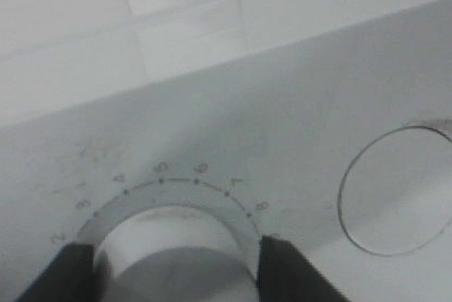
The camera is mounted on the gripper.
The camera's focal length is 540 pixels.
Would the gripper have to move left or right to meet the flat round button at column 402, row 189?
Right
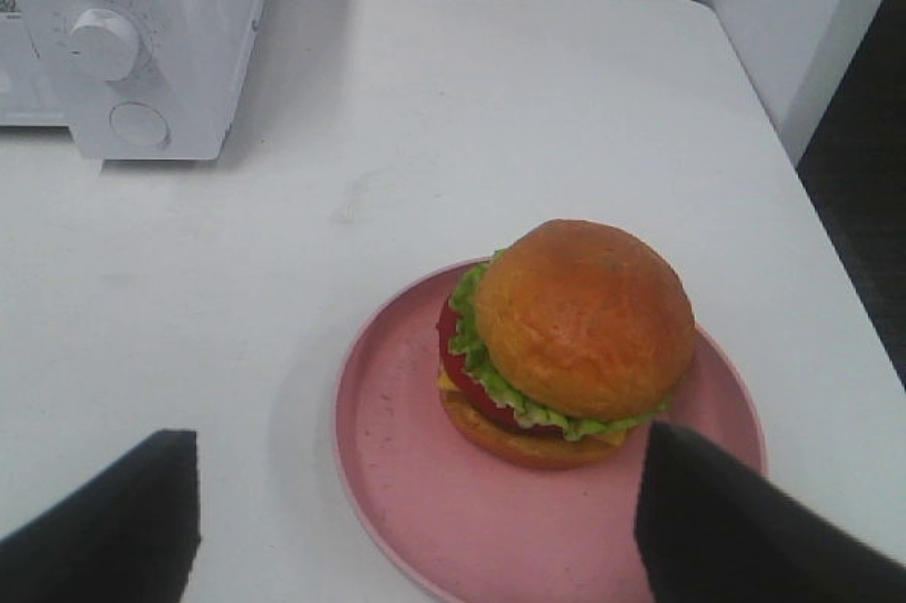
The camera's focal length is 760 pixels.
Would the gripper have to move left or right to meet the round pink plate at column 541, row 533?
Right
